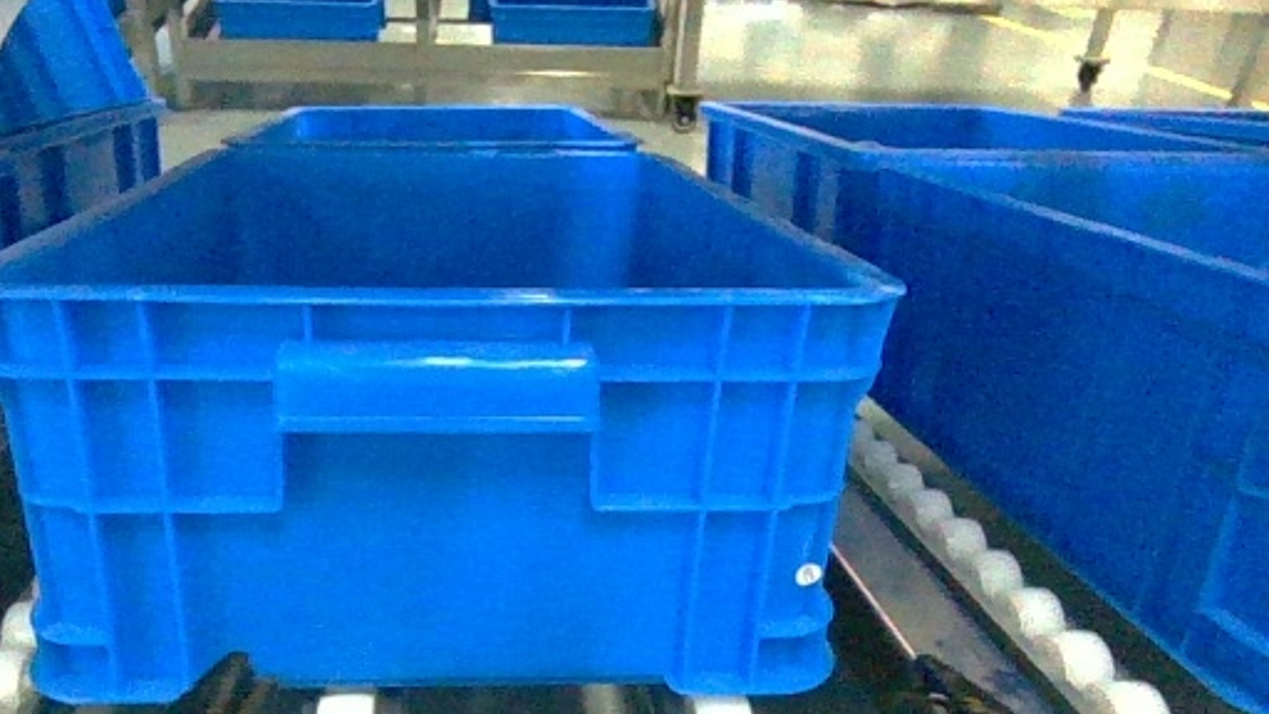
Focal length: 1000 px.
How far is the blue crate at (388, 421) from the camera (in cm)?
34.4
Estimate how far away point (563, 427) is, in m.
0.323
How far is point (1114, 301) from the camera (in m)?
0.452
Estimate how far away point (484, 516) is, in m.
0.356
